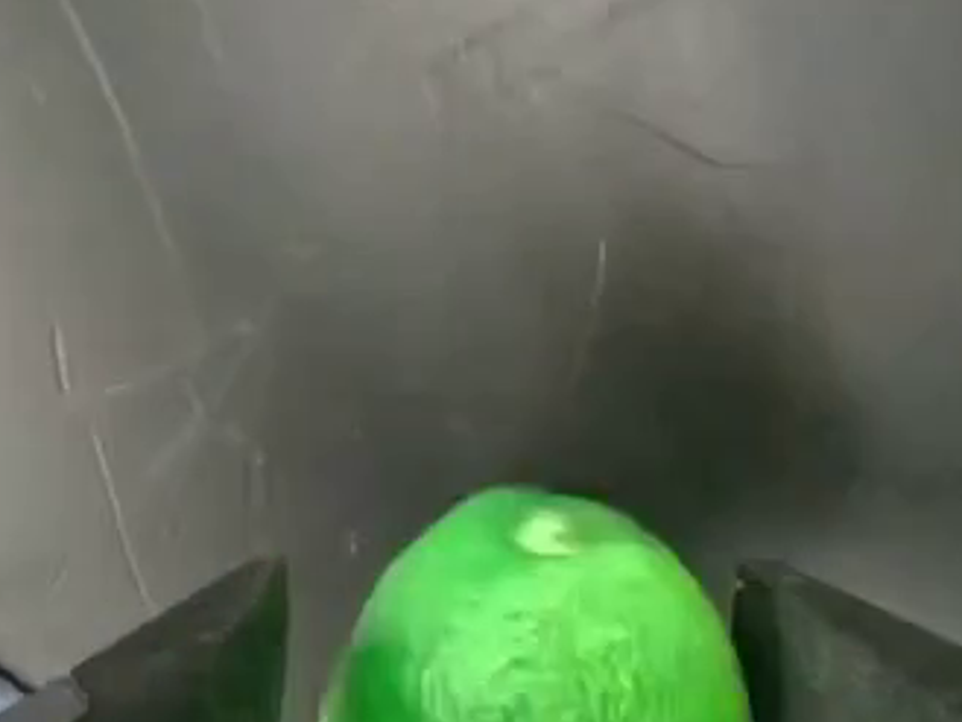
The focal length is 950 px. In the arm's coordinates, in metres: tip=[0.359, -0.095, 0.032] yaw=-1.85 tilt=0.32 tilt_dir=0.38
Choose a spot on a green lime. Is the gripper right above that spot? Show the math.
Green lime: pixel (542, 717)
Where the gripper would land: (516, 597)
Error right in the image ≈ 0.004 m
Error up in the image ≈ -0.008 m
Image right, in the arm's axes = (cos(yaw), sin(yaw)) = (cos(-1.85), sin(-1.85)) = (-0.276, -0.961)
Image up, in the arm's axes = (-sin(yaw), cos(yaw)) = (0.961, -0.276)
Move = error right * image right + error up * image up = 0.004 * (-0.276, -0.961) + (-0.008) * (0.961, -0.276) = (-0.009, -0.002) m
Target = tip + move = (0.359, -0.095) + (-0.009, -0.002) = (0.350, -0.097) m
Distance to move = sqrt((-0.009)^2 + (-0.002)^2) = 0.009 m
Lined up (within 0.02 m)? 0.009 < 0.02, so yes
